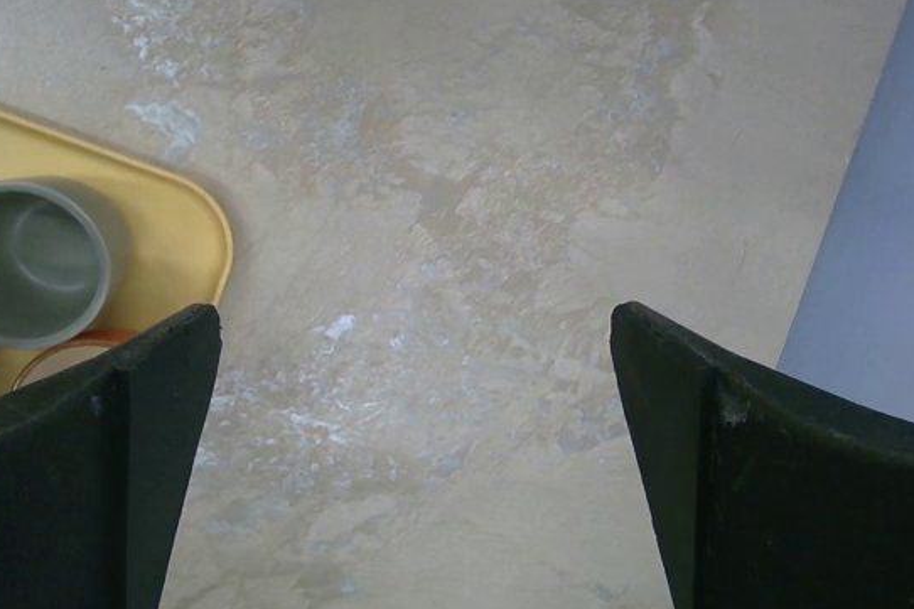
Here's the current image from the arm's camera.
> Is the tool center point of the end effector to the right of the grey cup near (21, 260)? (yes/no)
Yes
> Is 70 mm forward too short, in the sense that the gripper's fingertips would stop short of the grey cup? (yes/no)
Yes
